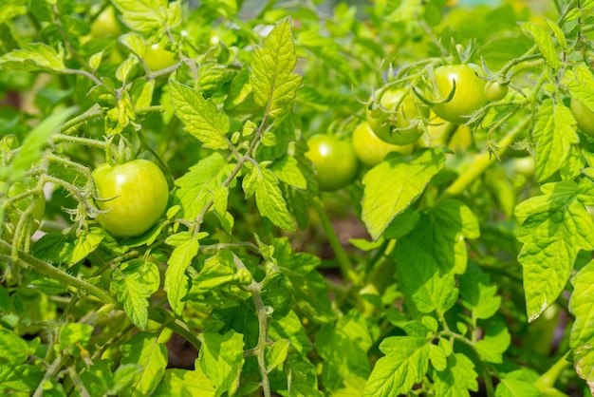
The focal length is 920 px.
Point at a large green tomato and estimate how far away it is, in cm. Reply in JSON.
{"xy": [130, 197], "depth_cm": 60.5}
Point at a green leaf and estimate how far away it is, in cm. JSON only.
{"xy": [275, 69], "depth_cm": 58.9}
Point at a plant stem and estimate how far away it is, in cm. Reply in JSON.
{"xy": [481, 163], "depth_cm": 79.4}
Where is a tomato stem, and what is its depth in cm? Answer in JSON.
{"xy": [335, 242], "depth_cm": 82.9}
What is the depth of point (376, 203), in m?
0.67
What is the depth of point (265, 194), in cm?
60.1
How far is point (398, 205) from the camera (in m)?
0.65
